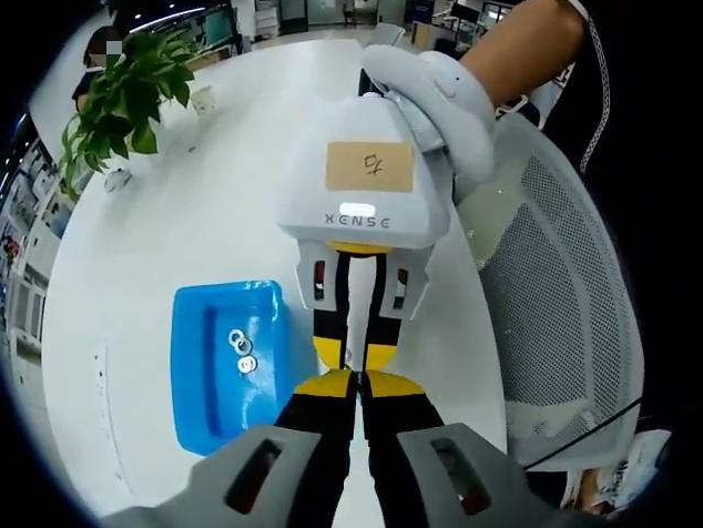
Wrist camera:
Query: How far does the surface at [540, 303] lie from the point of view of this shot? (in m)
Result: roughly 0.225 metres
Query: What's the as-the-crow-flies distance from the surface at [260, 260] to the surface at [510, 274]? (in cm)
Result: roughly 33.3 centimetres
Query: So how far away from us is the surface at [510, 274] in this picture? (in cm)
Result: roughly 27.2 centimetres
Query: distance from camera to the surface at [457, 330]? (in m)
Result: roughly 0.232 metres
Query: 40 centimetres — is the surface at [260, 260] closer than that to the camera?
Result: yes
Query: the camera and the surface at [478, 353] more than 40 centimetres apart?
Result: no
